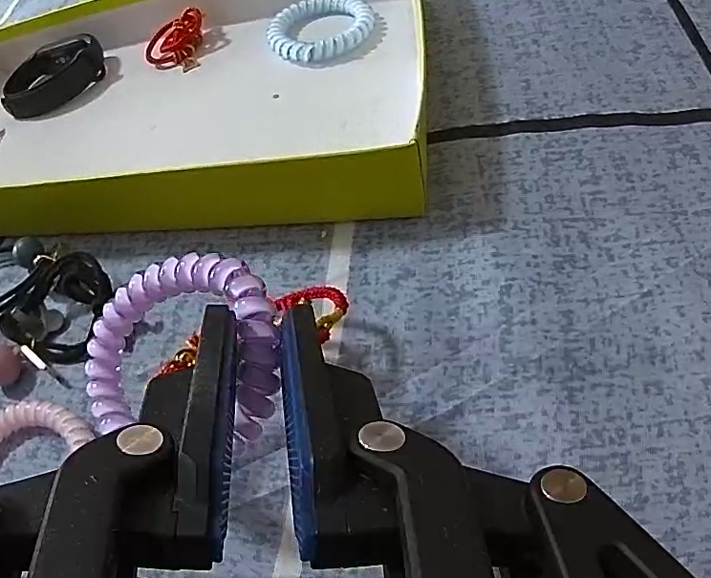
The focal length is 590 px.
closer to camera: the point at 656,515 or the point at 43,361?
point at 656,515
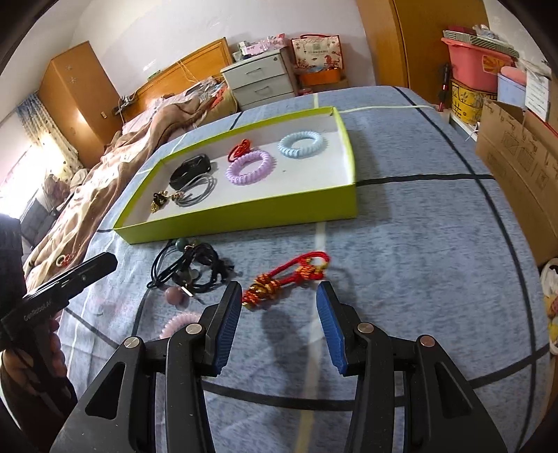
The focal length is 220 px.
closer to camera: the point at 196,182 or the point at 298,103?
point at 196,182
